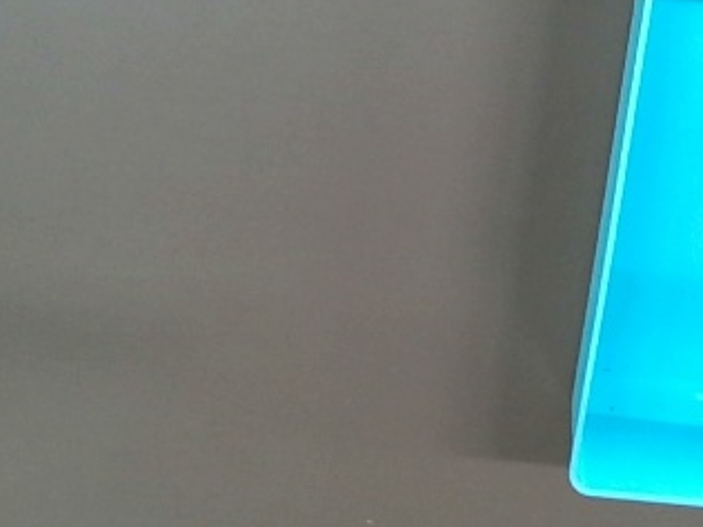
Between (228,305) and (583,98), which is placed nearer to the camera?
(583,98)

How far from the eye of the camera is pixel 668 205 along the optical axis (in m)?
0.552

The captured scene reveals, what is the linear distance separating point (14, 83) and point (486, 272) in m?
0.332

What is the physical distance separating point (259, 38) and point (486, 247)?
7.88 inches

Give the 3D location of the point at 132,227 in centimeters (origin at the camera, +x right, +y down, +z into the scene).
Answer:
(-14.5, -2.4, 61.4)

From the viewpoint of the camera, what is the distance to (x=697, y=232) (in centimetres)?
55.3

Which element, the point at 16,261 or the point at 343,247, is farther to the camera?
the point at 16,261

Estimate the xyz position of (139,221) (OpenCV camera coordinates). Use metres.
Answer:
(-0.140, -0.028, 0.612)

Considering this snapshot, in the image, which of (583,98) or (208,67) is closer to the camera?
(583,98)

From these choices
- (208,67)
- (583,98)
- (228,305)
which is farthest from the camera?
(228,305)

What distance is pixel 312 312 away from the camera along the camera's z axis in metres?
0.609

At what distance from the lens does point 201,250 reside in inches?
24.04

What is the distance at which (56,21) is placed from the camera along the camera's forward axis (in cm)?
58.8

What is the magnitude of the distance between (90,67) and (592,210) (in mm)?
341

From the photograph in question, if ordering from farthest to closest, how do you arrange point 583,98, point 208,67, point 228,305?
point 228,305, point 208,67, point 583,98

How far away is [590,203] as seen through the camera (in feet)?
1.838

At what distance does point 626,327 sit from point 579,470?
0.118 m

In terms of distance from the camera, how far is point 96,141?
0.603 metres

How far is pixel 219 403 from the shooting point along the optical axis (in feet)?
2.088

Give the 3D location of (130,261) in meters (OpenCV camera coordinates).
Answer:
(-0.148, -0.001, 0.620)

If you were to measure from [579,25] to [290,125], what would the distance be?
199 millimetres

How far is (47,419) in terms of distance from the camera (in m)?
0.659

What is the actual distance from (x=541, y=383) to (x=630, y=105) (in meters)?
0.224
